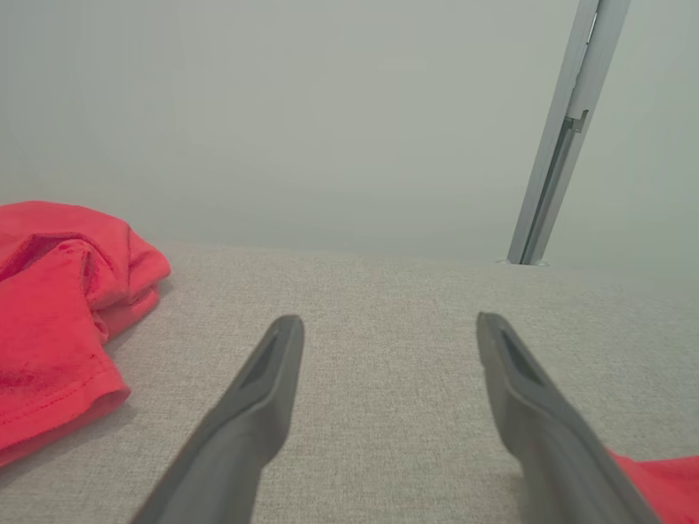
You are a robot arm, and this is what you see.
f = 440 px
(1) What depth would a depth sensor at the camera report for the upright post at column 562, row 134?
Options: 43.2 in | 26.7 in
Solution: 26.7 in
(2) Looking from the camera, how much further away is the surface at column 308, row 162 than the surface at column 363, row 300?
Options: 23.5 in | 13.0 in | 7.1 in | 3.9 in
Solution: 13.0 in
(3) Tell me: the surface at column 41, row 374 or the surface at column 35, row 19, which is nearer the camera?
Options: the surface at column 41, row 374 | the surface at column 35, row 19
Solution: the surface at column 41, row 374
